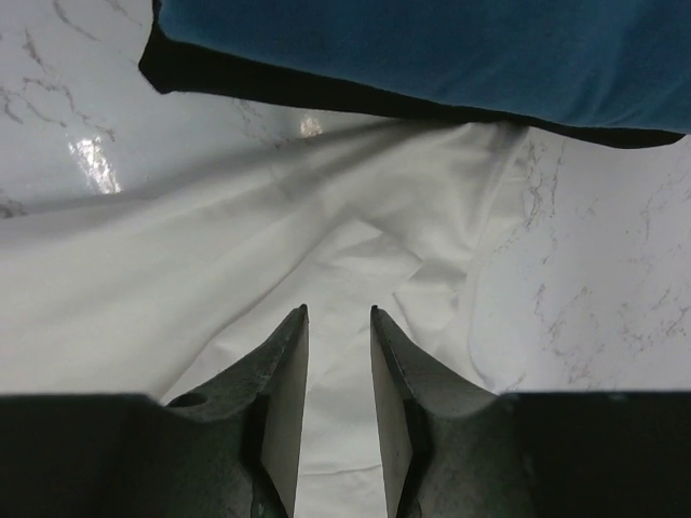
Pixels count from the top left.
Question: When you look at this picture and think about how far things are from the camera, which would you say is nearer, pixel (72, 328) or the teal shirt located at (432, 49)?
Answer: The teal shirt located at (432, 49), I think.

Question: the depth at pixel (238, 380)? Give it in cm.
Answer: Approximately 8.6 centimetres.

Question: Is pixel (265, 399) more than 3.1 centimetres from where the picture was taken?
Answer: yes

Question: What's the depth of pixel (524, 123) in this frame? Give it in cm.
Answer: Maybe 18.7 centimetres.

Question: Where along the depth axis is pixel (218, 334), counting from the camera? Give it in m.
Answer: Pixel (218, 334) sits about 0.204 metres away.

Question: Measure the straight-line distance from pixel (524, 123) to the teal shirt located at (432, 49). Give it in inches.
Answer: Around 3.9 inches, point to point.

